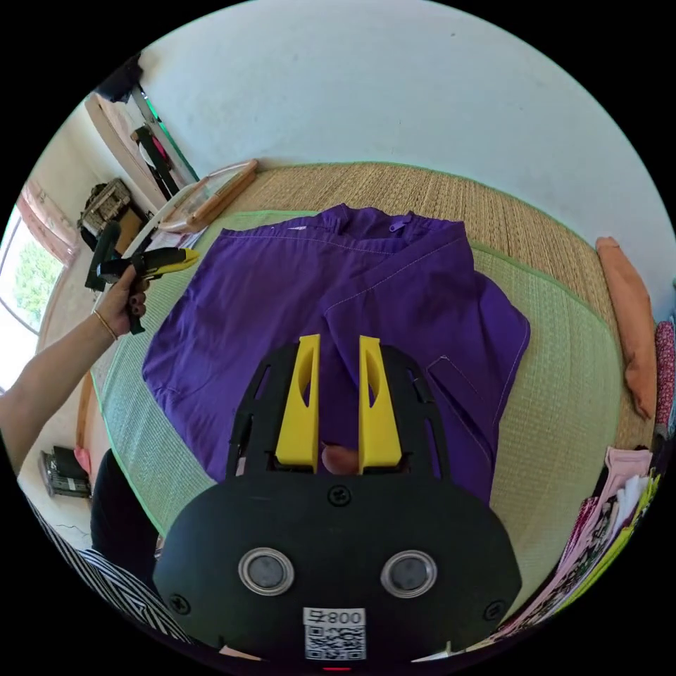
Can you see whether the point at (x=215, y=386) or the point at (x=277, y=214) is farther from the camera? point at (x=277, y=214)
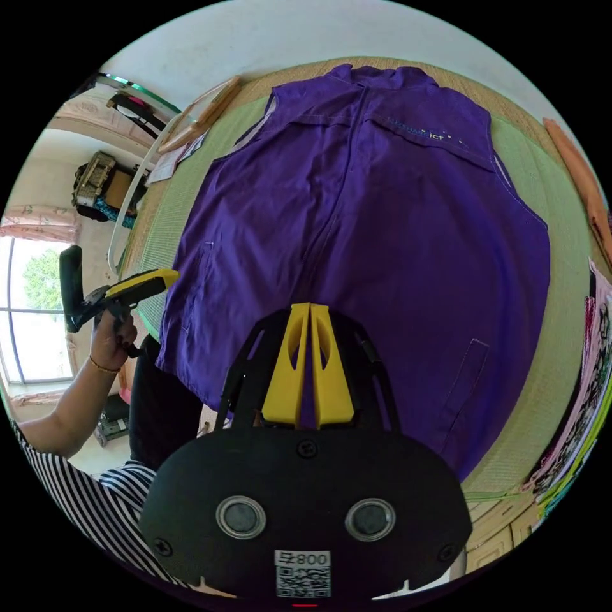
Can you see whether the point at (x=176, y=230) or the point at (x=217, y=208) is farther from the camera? point at (x=176, y=230)
